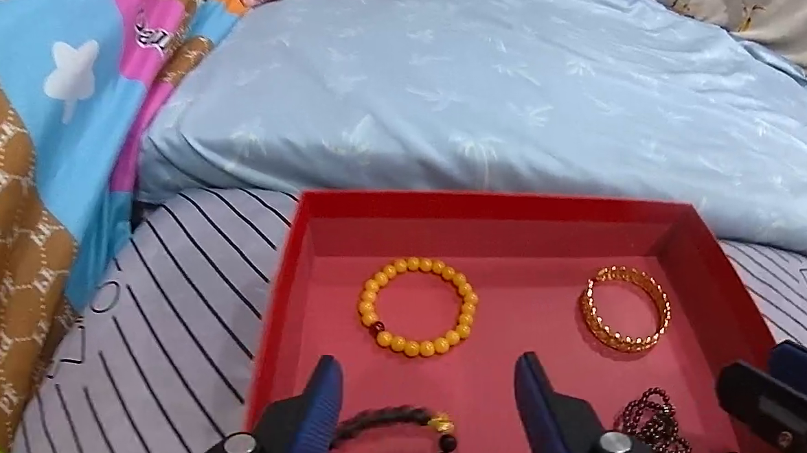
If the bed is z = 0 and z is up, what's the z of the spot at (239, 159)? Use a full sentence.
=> Relative to the bed, the height of the spot at (239, 159) is 0.019 m.
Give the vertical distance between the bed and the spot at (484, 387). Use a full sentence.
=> Relative to the bed, the height of the spot at (484, 387) is 0.000 m.
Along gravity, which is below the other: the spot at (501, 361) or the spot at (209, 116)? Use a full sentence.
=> The one that's lower is the spot at (501, 361).
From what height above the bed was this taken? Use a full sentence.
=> The camera is 0.182 m above the bed.
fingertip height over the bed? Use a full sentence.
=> The fingertips are 0.065 m off the bed.
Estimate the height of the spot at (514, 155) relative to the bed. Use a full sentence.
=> Measured up from the bed, the spot at (514, 155) is at 0.033 m.
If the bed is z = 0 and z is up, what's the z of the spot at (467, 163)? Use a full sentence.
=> Relative to the bed, the height of the spot at (467, 163) is 0.027 m.
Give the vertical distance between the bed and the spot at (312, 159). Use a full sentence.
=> Relative to the bed, the height of the spot at (312, 159) is 0.022 m.
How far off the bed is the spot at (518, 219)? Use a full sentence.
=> The spot at (518, 219) is 0.031 m above the bed.
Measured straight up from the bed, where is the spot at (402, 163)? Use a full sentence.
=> Relative to the bed, the height of the spot at (402, 163) is 0.024 m.
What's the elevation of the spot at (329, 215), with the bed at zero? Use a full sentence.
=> The spot at (329, 215) is 0.034 m above the bed.
